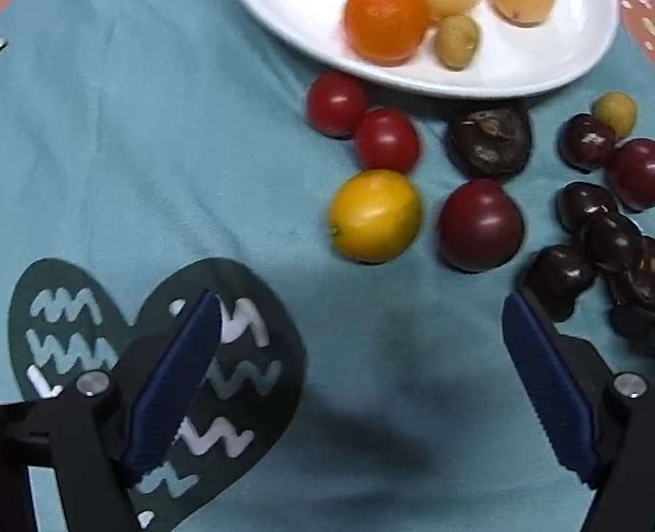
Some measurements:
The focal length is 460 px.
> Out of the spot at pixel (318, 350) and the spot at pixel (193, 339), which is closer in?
spot at pixel (193, 339)
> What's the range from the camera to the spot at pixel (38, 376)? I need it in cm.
18.0
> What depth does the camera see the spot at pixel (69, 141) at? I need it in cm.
20.3
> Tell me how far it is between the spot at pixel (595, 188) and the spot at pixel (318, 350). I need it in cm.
15.0
